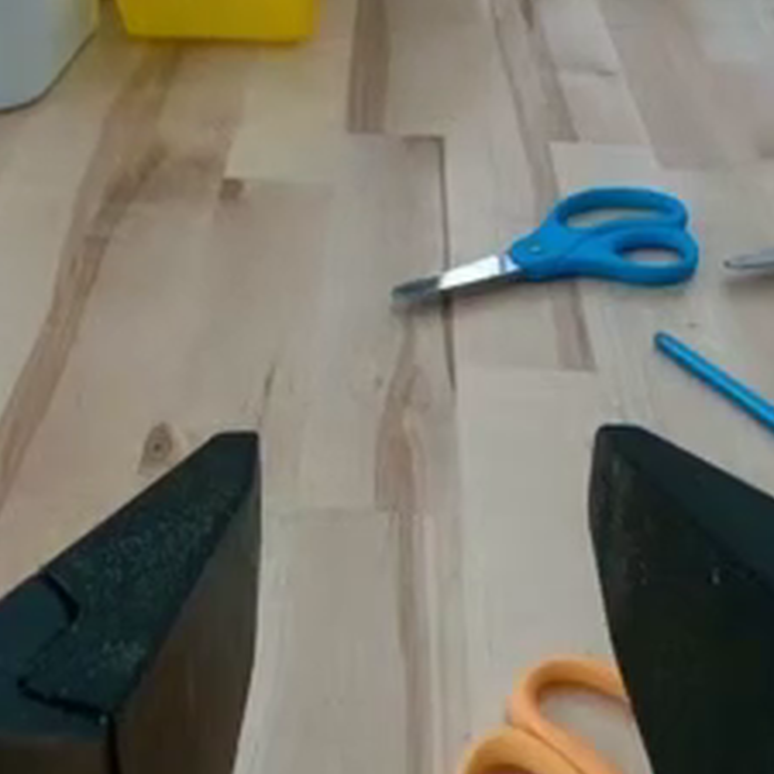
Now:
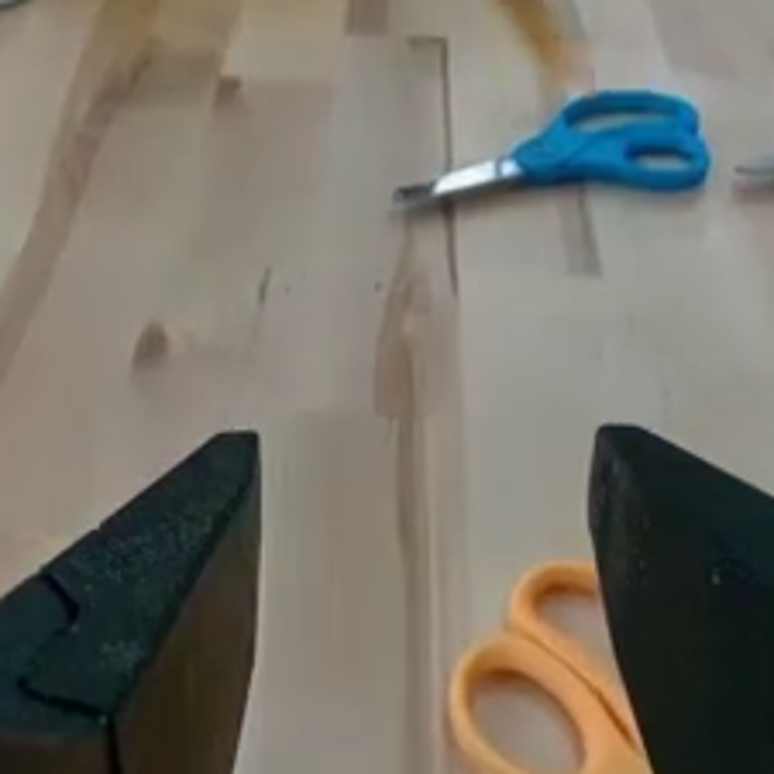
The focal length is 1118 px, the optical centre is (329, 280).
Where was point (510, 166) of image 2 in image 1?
[506, 263]
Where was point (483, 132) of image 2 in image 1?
[479, 229]
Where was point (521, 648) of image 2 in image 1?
[521, 741]
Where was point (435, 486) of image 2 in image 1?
[435, 581]
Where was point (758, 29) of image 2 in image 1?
[744, 124]
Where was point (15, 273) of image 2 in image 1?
[27, 371]
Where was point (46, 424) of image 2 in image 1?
[57, 521]
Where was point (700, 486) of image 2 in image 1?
on the gripper
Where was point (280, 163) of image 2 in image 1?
[283, 261]
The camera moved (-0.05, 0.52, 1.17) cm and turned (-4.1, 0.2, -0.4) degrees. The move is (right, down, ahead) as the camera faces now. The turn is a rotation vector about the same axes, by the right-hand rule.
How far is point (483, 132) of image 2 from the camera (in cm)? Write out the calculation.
In image 1: (479, 229)
Lens distortion: small
With the camera's turn undone = (479, 229) rotated by (4.1, -0.2, 0.4) degrees = (477, 150)
Disparity in y = 150 - 132 = 18 px
Pixels from centre = 150 - 280 = -130 px
Depth = (focal length * move down - pixels from centre * move ahead) / disparity = (1118 * 0.52 - (-130) * 1.17) / 18 = (581.36 - (-152.1)) / 18 = 733.46 / 18 = 40.7 cm
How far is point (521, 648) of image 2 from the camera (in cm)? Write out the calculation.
In image 1: (521, 741)
Lens distortion: small
With the camera's turn undone = (521, 741) rotated by (4.1, -0.2, 0.4) degrees = (509, 651)
Disparity in x = 509 - 521 = -12 px
Pixels from centre = 509 - 329 = 180 px
Depth = (focal length * move right - pixels from centre * move ahead) / disparity = (1118 * (-0.05) - 180 * 1.17) / (-12) = (-55.9 - 210.6) / (-12) = -266.5 / (-12) = 22.2 cm
